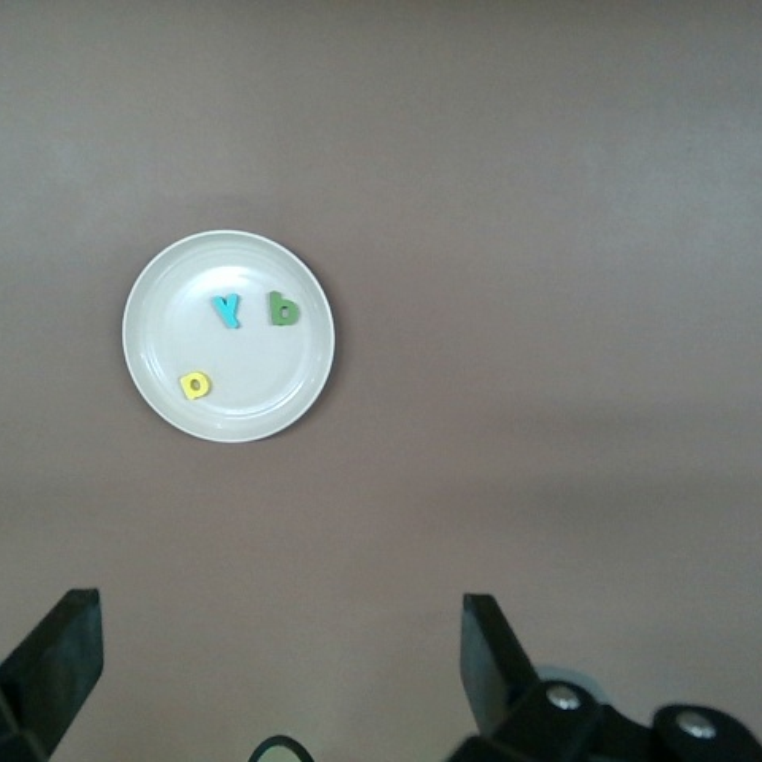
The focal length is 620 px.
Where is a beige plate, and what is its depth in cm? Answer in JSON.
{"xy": [246, 418], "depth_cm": 60.1}
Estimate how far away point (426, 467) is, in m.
0.615
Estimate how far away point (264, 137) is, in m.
0.563
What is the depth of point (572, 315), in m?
0.584
